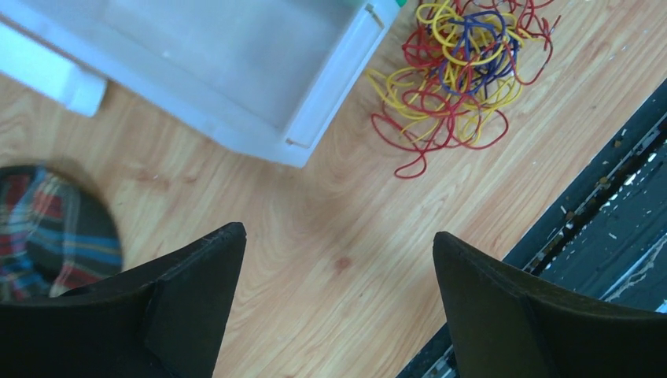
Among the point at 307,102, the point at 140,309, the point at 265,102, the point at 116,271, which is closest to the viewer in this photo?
the point at 140,309

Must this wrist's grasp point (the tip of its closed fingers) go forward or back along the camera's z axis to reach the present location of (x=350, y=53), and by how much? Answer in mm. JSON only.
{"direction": "forward", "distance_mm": 57}

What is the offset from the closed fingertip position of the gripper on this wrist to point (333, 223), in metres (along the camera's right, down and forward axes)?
(-0.004, 0.007, 0.132)

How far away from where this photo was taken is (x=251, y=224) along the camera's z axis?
0.913 feet

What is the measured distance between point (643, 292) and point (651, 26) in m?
0.227

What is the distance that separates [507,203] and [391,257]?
0.107 metres

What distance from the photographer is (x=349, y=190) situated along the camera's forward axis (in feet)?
0.898

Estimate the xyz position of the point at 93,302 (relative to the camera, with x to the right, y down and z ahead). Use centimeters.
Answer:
(-4.4, 2.0, 6.0)

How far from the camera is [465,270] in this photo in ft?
0.359

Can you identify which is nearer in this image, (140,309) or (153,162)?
(140,309)

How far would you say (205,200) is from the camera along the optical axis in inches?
10.67

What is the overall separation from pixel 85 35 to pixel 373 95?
0.175 metres

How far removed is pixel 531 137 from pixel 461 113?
0.076 metres

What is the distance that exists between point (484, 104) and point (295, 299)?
0.725ft

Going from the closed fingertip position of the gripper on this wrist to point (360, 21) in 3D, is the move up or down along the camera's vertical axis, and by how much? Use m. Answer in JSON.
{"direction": "up", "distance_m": 0.119}

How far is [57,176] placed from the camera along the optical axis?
0.774 ft

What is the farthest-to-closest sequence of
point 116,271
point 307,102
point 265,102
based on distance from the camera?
point 116,271
point 265,102
point 307,102

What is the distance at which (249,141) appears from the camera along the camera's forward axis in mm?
188

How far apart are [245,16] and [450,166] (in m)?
0.188

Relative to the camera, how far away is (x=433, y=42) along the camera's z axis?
8.82 inches

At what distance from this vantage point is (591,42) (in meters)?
0.248

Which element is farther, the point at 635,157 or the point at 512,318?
the point at 635,157

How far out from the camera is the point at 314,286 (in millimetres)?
298

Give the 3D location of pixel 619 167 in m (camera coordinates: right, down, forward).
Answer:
(0.239, -0.021, 0.287)

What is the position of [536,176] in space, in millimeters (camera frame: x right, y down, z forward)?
(162, -14, 277)

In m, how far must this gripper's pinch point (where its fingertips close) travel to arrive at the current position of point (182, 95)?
0.115
